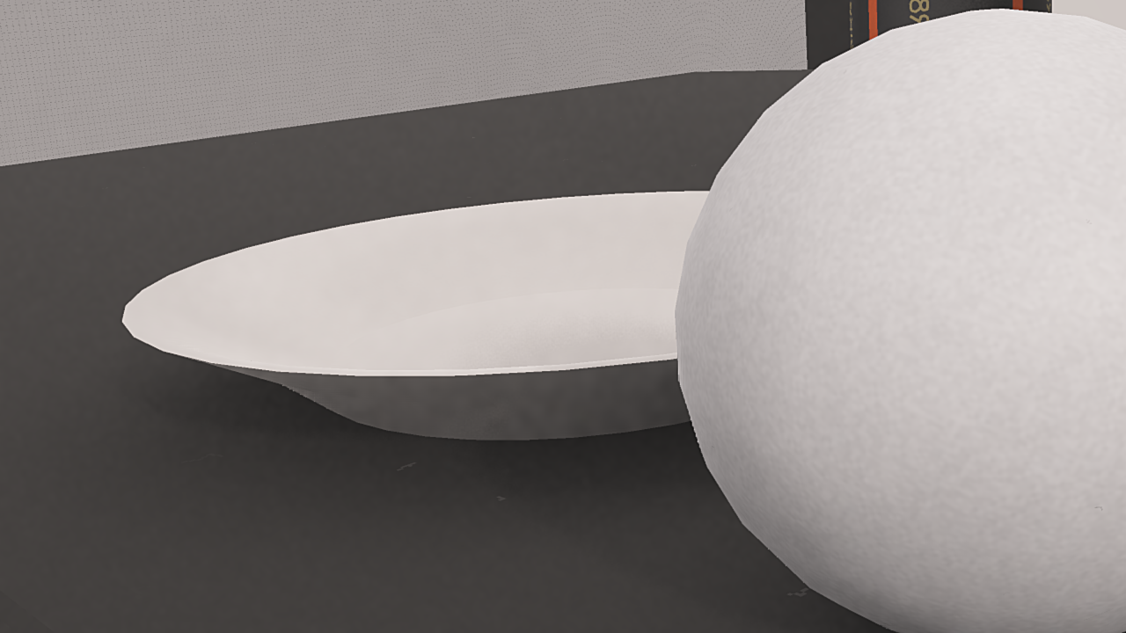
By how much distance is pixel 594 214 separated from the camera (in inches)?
13.58

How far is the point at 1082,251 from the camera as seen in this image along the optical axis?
11.2cm

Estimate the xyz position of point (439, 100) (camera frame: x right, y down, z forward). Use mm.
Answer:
(-297, -518, 3252)

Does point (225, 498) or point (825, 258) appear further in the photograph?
point (225, 498)

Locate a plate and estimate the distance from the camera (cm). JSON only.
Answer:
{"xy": [454, 316], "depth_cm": 30.5}

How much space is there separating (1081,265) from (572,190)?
41.4 cm

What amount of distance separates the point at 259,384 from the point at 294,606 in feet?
0.368

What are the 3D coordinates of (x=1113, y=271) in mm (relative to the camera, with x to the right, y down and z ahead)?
(46, -4, 112)

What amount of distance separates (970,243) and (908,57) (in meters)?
0.023

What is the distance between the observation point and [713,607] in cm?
16.1

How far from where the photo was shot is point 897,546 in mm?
122

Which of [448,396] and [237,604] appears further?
[448,396]

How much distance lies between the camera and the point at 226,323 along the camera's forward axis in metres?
0.270

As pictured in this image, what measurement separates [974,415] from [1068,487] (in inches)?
0.40

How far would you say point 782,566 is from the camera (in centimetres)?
17.0

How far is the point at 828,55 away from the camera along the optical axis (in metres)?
2.918

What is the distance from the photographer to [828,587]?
0.136 m
